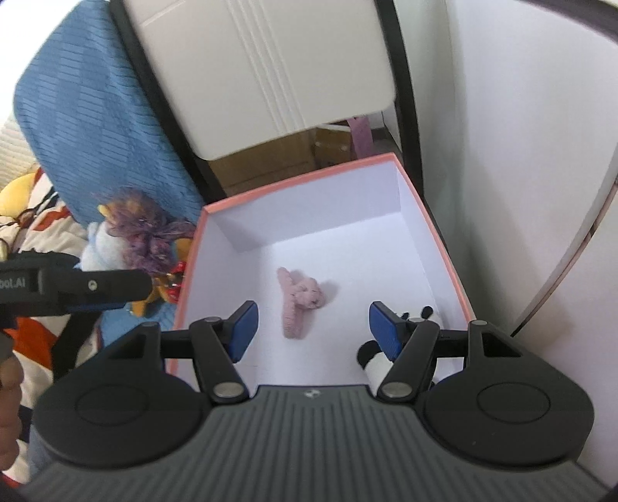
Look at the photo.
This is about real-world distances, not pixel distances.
Question: How far from pixel (529, 71) is pixel (109, 98)?
Answer: 50.8 centimetres

Question: Measure pixel (318, 60) to pixel (196, 425), straight line.
Answer: 34.1 centimetres

Question: Range to pixel (312, 368)?
Answer: 33.8 centimetres

